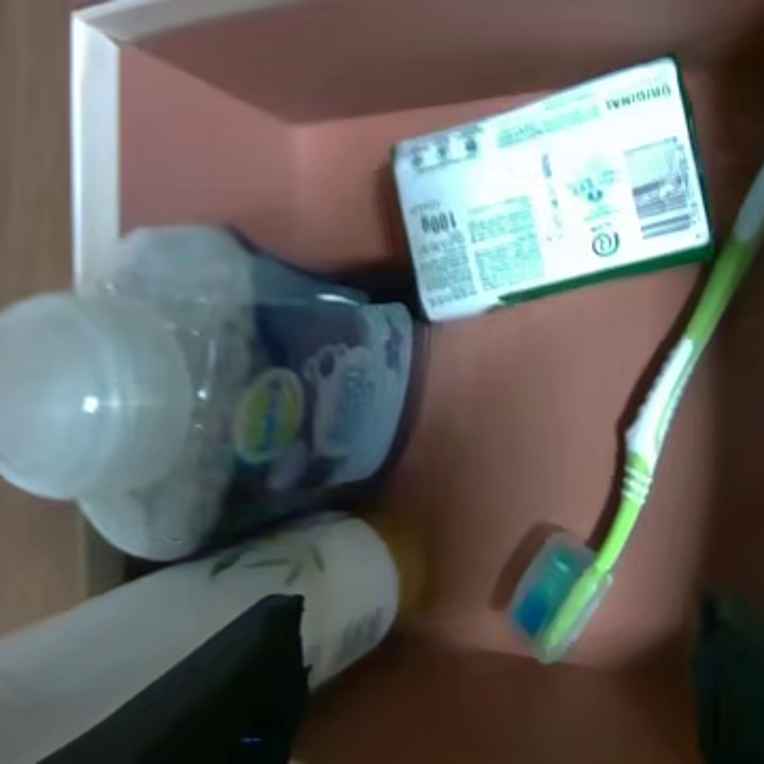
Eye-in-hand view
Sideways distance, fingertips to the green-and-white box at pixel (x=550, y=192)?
1.9 cm right
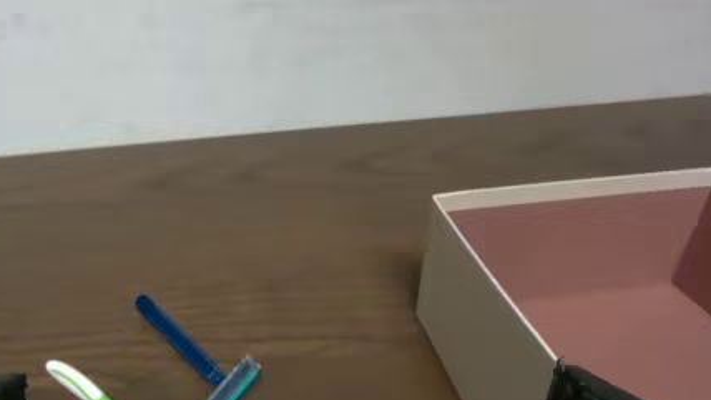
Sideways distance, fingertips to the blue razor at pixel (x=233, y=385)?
2.5 cm left
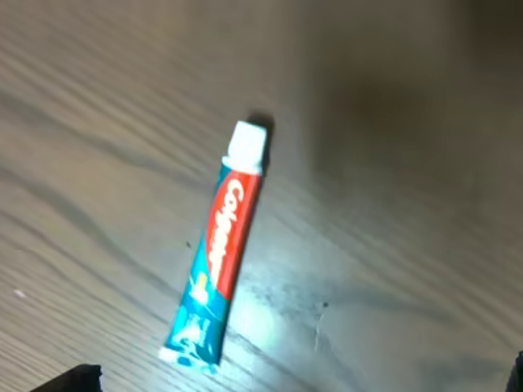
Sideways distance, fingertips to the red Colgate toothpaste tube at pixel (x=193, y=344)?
5.9 cm left
